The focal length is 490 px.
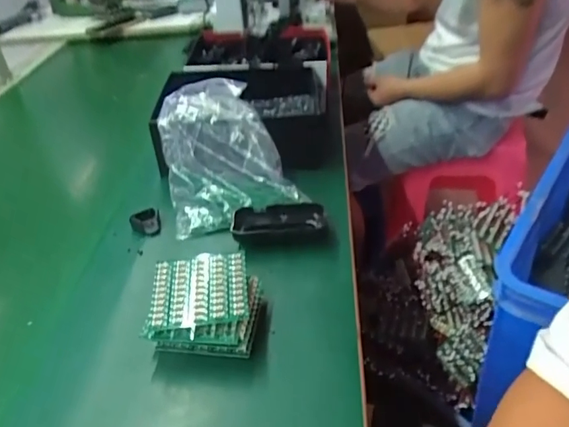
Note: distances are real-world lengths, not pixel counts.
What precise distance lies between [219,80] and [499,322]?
47.3 centimetres

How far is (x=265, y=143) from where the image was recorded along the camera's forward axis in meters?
0.633

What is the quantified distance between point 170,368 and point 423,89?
1.117 metres

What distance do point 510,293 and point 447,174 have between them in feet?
2.795

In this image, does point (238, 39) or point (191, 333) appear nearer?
point (191, 333)

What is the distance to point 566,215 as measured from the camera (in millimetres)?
911

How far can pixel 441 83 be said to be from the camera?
136.4cm

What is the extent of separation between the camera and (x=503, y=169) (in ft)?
4.517

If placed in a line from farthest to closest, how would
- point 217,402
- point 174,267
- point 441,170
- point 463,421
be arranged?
point 441,170, point 463,421, point 174,267, point 217,402

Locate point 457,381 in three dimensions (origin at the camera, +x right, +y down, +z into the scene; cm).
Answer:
(30.1, 29.1, 85.5)

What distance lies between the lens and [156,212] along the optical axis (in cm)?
61.9

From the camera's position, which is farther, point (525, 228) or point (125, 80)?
point (125, 80)

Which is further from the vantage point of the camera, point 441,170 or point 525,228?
point 441,170

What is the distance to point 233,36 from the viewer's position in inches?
38.95

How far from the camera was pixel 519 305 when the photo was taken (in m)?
0.574

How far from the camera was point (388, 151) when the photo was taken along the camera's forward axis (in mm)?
1153

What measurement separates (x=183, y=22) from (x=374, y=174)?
620 millimetres

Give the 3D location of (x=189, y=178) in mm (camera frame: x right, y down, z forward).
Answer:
(-121, -45, 628)

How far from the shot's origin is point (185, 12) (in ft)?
4.009

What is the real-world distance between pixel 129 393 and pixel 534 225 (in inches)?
21.03

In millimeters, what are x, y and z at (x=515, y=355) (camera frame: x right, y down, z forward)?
(305, 187, 651)

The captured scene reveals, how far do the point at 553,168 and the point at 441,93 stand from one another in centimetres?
72.6

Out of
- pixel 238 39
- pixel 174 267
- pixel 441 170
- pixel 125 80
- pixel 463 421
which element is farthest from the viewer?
pixel 441 170
